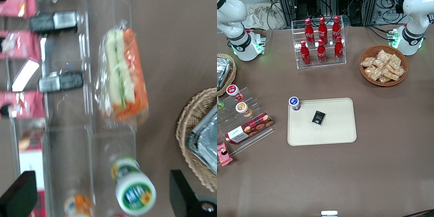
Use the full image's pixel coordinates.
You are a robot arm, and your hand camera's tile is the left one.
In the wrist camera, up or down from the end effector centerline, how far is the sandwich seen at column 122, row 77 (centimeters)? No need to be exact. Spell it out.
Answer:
five centimetres up
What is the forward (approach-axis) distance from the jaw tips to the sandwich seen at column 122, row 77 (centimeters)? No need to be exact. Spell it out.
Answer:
sixteen centimetres
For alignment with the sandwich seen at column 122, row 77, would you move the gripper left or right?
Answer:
right
